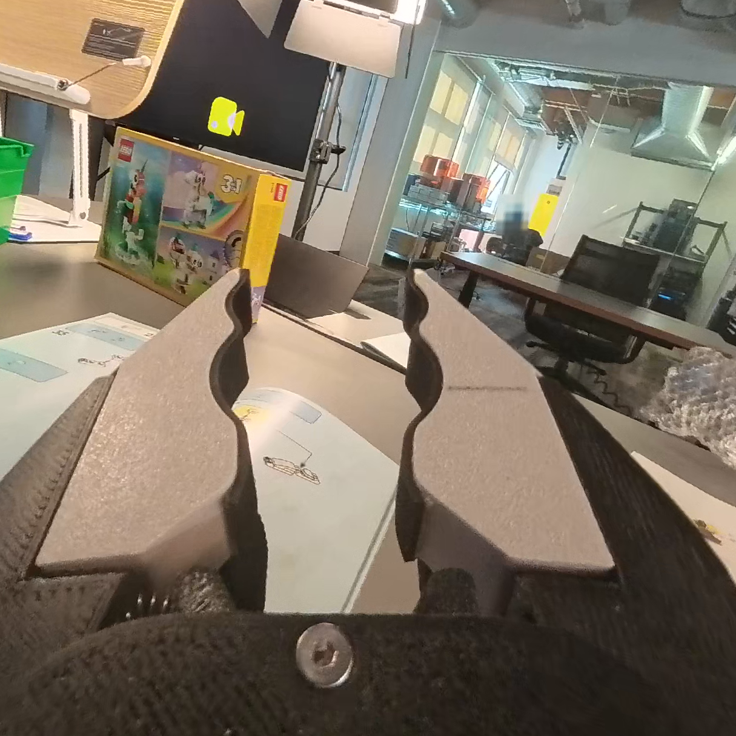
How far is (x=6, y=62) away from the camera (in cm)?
48.8

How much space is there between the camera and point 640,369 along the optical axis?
15.292 ft

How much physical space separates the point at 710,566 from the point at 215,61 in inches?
82.23

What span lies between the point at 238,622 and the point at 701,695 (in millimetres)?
49

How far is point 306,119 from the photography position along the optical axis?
2.203 meters

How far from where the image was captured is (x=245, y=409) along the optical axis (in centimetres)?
28.0

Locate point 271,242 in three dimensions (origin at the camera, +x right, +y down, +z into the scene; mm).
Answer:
(-92, -119, 438)

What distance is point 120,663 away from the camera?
2.02 inches

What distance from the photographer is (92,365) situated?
0.261m

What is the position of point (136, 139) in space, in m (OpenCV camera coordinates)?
(-0.226, -0.223, 0.434)

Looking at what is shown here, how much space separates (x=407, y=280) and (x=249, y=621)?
9.1cm

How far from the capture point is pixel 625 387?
400.3 cm

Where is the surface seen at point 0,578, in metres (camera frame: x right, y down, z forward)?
(-0.046, 0.026, 0.061)

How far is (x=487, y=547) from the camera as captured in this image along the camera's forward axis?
69 millimetres

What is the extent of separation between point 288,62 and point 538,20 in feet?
12.139

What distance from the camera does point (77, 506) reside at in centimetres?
6.9

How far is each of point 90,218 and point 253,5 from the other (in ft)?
1.226
